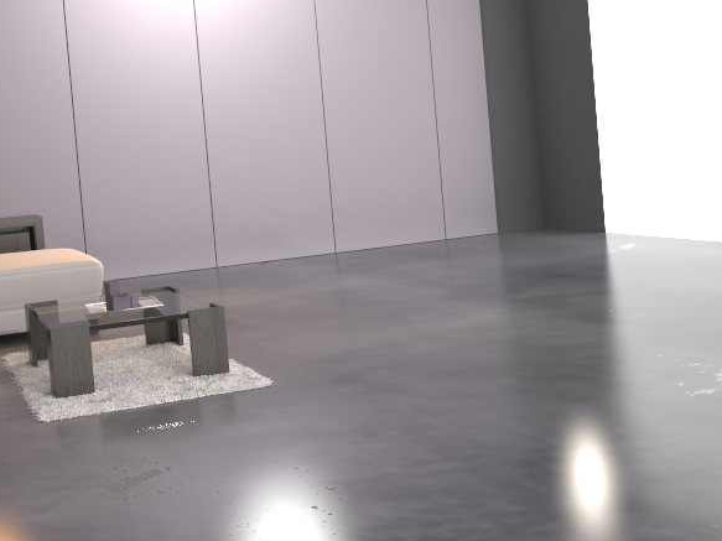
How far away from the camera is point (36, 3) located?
7779 mm

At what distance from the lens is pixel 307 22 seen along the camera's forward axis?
8.63 metres

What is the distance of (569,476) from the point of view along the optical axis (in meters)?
2.95

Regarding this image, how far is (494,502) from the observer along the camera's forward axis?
2790 mm

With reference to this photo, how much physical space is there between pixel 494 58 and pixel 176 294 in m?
5.13

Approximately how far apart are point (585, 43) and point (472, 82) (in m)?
1.00

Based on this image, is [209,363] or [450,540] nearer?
[450,540]

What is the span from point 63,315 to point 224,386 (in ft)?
2.93

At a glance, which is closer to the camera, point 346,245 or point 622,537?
point 622,537

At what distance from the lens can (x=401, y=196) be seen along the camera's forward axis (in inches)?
358

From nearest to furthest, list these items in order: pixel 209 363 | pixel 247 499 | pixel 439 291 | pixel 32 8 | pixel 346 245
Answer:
pixel 247 499 < pixel 209 363 < pixel 439 291 < pixel 32 8 < pixel 346 245

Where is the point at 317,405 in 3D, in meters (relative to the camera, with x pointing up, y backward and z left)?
(-0.47, -3.89, 0.15)

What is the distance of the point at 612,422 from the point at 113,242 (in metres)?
5.45

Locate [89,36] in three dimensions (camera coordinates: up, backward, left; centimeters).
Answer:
(174, -796, 202)

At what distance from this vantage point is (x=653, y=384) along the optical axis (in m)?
3.86

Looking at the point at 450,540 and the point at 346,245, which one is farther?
the point at 346,245

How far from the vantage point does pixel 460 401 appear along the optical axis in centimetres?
380

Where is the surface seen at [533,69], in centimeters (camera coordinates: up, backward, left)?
(174, -950, -149)

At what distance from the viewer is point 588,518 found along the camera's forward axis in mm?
2642

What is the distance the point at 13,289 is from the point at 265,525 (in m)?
3.28

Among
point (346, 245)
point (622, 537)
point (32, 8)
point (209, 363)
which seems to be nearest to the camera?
point (622, 537)

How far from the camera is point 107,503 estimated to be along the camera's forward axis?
2966mm

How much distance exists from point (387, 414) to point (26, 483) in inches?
46.5
